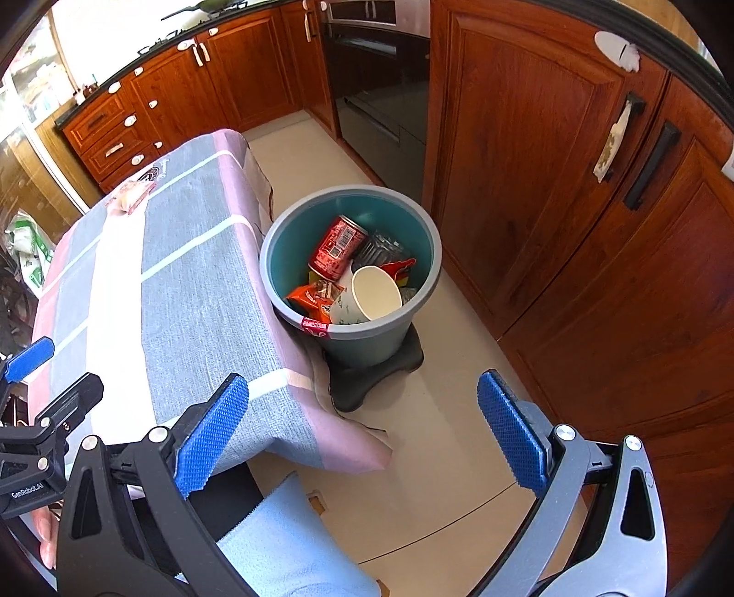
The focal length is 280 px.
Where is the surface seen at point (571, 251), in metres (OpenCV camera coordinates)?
(0.289, -0.062, 0.309)

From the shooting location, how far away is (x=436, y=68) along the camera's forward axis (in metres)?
0.350

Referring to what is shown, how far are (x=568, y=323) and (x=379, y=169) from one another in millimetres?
720

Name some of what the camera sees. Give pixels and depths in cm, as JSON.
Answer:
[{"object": "red can", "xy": [337, 248], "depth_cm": 41.5}, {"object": "paper cup", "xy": [373, 294], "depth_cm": 33.8}, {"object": "black stand", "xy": [367, 376], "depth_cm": 57.1}, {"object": "teal trash bin", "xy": [284, 239], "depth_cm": 39.4}, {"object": "packet", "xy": [130, 195], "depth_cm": 36.5}]

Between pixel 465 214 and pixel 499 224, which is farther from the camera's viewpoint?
pixel 465 214

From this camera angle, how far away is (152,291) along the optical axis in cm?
28.0

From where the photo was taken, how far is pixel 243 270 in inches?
10.94

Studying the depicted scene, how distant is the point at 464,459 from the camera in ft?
1.856

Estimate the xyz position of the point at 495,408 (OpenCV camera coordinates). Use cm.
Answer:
(4.8, 4.1, 8.8)

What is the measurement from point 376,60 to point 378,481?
3.252 ft

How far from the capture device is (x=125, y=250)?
32.7 centimetres

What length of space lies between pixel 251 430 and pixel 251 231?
0.808 feet

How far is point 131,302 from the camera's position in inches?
10.85

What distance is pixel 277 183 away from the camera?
1083 mm

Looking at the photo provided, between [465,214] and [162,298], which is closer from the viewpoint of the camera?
[162,298]

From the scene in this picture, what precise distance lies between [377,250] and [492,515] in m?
0.680

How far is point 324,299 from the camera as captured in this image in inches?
16.36
